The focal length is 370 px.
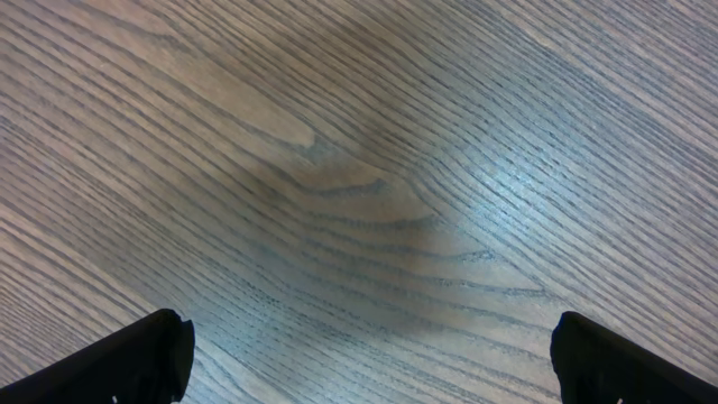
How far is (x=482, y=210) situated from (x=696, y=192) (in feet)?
0.318

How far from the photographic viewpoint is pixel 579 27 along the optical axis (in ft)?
0.531

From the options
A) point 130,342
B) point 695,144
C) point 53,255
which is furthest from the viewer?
point 53,255

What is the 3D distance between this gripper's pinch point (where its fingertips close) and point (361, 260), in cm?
8.6

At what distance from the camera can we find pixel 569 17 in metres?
0.162

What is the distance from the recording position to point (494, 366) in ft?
0.599

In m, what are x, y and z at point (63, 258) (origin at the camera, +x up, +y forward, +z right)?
(-0.030, 0.192, -0.159)

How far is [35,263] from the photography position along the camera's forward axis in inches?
7.63

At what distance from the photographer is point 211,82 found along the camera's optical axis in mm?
176

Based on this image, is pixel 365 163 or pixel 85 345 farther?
pixel 85 345

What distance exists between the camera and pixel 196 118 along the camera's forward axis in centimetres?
17.9

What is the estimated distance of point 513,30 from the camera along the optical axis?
16.4 cm

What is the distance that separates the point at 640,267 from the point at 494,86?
4.36 inches

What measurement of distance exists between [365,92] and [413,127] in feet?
0.092

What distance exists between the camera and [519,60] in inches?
6.50

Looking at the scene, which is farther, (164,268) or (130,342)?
(164,268)

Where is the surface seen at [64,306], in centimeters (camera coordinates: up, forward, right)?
(-5.7, 19.6, -16.1)

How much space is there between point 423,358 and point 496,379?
0.038 meters

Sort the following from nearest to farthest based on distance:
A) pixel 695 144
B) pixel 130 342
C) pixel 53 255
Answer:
pixel 130 342
pixel 695 144
pixel 53 255

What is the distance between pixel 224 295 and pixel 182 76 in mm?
112

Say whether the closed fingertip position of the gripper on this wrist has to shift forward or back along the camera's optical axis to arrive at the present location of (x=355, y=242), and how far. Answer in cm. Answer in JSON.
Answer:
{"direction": "forward", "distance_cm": 8.5}

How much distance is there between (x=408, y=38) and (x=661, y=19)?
11.1cm

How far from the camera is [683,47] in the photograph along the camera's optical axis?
16.0 cm

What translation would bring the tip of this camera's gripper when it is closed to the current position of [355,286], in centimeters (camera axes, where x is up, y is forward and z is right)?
(-0.8, 8.8, -0.2)

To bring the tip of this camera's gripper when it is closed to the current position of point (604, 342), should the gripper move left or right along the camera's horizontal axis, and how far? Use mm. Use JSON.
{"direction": "right", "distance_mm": 52}

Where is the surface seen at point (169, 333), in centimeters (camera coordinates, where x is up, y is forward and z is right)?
(-3.3, 9.2, -4.8)
